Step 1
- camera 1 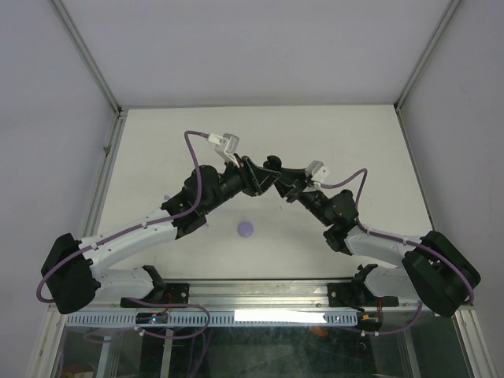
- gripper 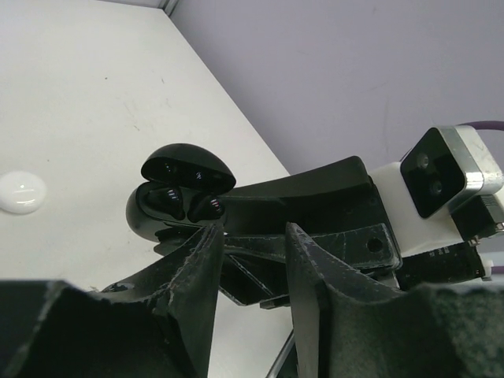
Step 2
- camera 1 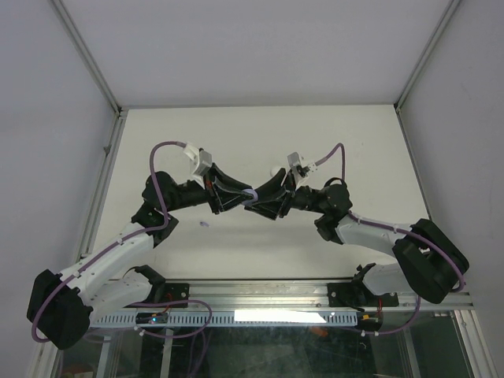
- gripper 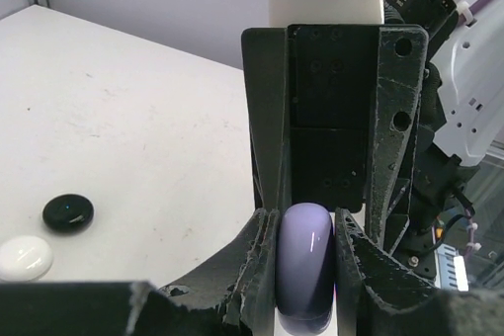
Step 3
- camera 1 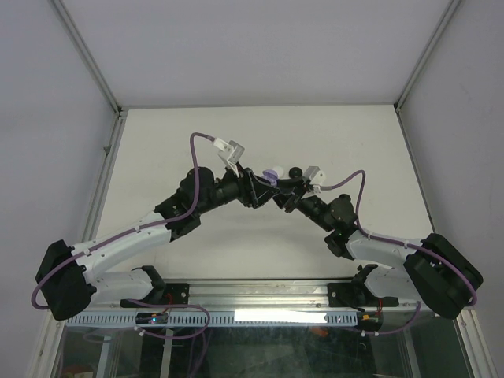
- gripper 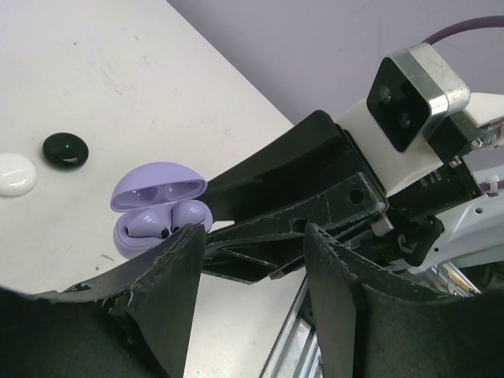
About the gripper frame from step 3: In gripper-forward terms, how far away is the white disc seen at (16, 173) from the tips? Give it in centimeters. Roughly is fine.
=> 14
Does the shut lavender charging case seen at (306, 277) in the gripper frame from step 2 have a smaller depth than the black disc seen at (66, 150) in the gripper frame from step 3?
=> Yep.
